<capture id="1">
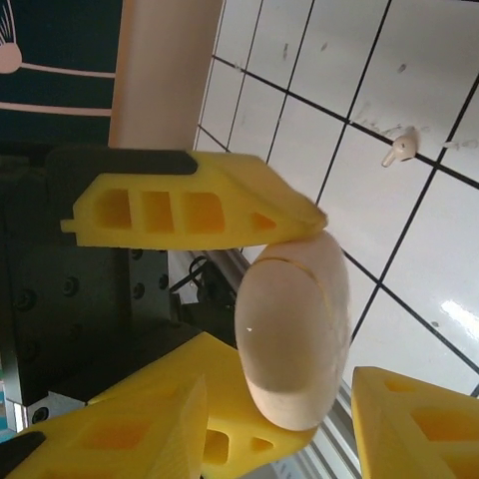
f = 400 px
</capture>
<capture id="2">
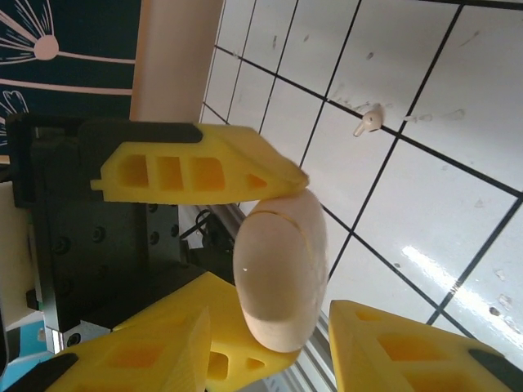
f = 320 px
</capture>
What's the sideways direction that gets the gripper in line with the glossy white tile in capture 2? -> Right
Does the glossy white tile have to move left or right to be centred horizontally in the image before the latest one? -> Left
